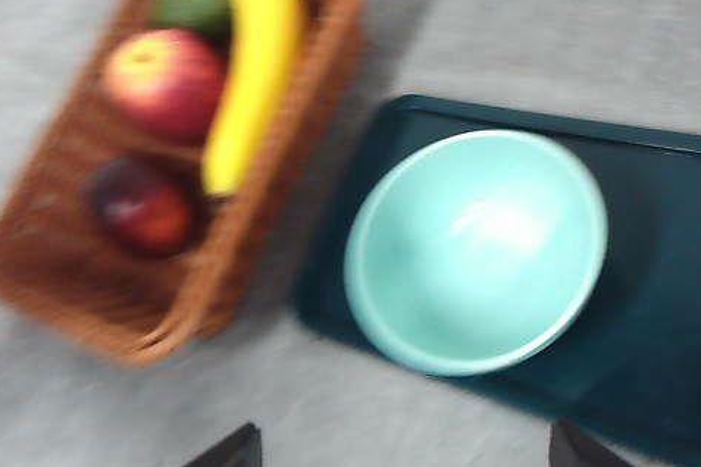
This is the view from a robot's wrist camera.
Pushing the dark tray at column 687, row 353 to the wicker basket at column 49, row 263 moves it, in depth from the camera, farther
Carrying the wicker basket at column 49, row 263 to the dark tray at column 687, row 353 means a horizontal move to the right in the frame.
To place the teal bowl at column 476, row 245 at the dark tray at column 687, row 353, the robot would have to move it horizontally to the right in the image.
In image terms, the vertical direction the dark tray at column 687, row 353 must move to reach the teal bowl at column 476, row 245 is up.
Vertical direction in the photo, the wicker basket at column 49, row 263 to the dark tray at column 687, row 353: down.
